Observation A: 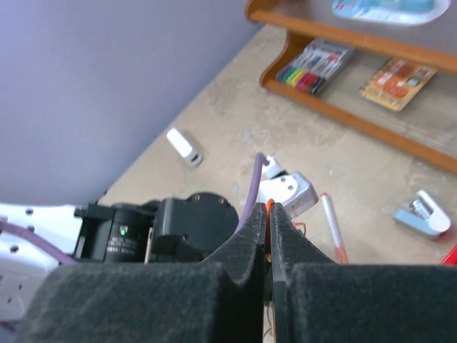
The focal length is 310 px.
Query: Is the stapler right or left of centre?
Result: right
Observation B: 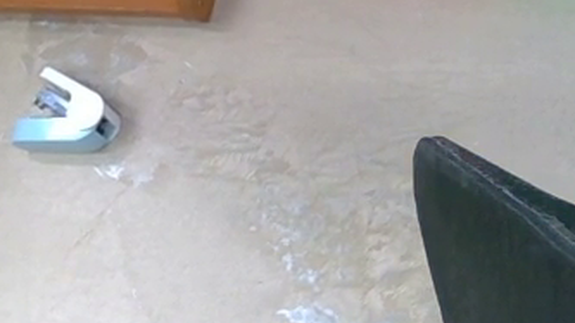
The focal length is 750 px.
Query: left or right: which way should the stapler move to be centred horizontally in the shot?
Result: right
